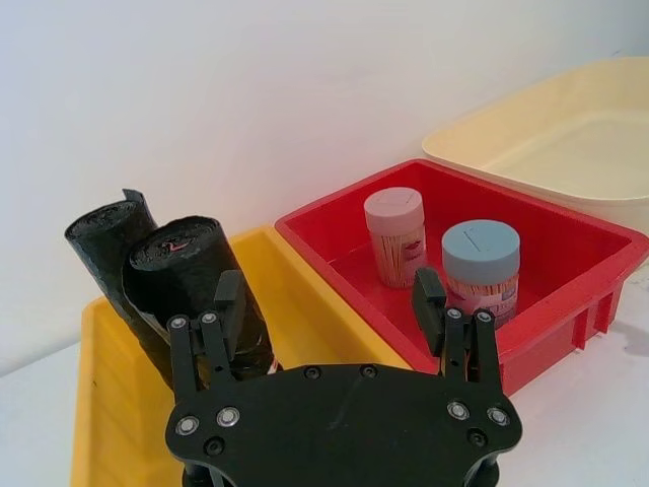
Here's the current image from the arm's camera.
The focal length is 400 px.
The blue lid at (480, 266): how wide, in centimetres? ~5.0 cm
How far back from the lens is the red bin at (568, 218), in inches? ~12.5 in
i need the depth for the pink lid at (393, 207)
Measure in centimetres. ~36.1 cm
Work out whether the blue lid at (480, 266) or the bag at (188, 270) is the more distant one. The blue lid
